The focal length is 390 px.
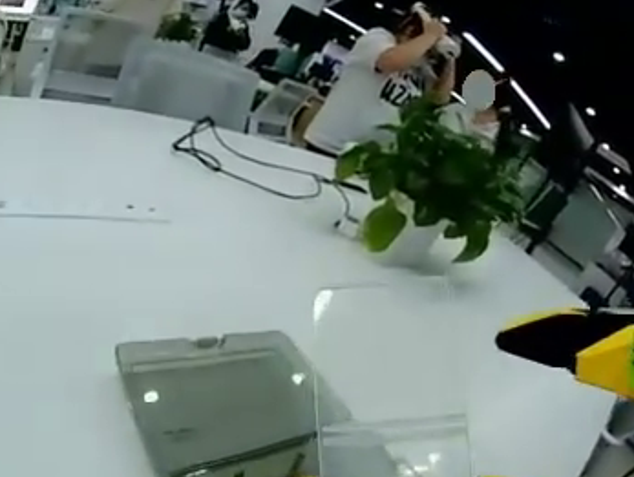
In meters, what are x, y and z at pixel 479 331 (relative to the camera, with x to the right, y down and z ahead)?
(0.286, 0.161, 0.622)

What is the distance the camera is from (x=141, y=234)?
1.498 feet

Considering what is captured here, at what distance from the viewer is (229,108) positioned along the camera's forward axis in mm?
1169

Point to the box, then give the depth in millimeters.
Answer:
(192, 404), 247 millimeters

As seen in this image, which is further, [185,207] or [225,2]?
[225,2]

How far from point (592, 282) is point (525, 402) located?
530.8 centimetres

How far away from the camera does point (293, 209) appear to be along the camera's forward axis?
2.466ft

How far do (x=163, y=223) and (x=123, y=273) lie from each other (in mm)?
136

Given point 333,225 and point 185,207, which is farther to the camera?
point 333,225

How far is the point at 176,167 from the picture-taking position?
69.9 centimetres

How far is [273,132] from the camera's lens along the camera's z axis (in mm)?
3071

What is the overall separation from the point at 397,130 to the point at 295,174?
34.3cm

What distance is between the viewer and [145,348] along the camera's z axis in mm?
268

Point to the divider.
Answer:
(390, 397)

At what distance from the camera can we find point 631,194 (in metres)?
4.155

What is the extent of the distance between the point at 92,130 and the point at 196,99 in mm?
470

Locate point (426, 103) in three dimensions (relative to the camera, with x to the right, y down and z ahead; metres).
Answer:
(0.200, -0.271, 0.701)

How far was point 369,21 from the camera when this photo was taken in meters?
4.967
